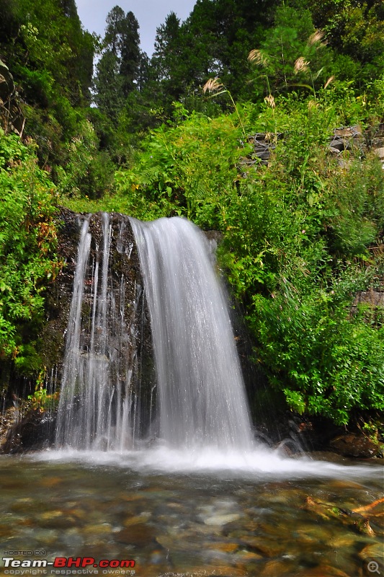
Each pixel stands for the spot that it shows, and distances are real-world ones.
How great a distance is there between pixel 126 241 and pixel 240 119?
14.8 ft

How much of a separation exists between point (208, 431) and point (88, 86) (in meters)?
21.8

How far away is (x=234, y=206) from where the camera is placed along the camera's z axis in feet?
21.8

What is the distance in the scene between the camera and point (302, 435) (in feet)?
17.5

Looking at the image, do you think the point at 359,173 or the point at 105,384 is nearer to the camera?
the point at 105,384

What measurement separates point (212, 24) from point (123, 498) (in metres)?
24.0

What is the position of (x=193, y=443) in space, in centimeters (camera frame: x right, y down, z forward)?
(2, 204, 504)

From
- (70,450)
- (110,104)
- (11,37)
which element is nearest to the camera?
(70,450)

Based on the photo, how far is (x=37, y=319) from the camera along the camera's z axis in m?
5.18

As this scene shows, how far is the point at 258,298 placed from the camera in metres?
5.78

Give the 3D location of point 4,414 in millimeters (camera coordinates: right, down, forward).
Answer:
(-2345, 1574, 4773)

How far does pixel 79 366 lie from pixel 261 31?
58.3 feet

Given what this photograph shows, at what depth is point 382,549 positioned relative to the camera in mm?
2393

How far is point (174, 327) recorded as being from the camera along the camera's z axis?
225 inches

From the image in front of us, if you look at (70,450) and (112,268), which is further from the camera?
(112,268)

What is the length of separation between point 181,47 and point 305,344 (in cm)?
2258

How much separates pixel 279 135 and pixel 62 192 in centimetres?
627

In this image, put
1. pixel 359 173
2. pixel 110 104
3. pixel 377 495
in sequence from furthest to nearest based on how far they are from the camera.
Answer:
pixel 110 104, pixel 359 173, pixel 377 495

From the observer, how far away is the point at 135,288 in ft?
18.9

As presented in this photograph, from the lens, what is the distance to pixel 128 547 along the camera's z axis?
231cm

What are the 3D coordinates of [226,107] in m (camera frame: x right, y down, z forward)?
(1.55, -8.07, 17.05)

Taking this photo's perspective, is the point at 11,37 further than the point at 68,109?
No

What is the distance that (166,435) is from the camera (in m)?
5.10
